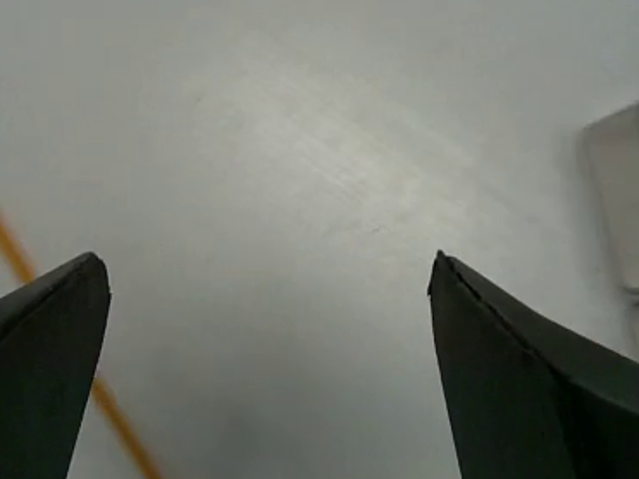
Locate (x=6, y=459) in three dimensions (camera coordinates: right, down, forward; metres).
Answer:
(-0.045, 0.031, 0.096)

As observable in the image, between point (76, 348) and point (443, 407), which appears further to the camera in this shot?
point (443, 407)

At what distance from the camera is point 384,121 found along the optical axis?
0.298m

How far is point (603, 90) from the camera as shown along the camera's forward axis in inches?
11.78

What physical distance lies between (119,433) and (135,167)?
11.5cm

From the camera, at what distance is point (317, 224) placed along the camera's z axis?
0.296m

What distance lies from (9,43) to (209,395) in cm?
18.2

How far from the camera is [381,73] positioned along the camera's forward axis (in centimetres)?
29.8

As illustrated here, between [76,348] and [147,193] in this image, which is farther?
[147,193]

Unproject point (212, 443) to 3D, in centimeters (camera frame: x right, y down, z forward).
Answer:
(-4.6, 8.7, 29.3)

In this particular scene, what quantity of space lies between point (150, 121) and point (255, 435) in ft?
0.473

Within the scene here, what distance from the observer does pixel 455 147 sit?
0.298 meters

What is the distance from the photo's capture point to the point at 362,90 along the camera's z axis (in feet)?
0.978

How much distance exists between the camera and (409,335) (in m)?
0.295

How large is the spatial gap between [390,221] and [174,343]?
4.23 inches

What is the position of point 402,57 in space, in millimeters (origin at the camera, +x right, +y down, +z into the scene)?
(37, -81, 299)

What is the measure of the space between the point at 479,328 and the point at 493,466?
0.81 inches

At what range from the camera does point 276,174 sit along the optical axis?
11.67 inches

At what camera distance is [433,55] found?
299 millimetres

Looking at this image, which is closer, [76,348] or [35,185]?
[76,348]

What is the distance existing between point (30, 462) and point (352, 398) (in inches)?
7.89
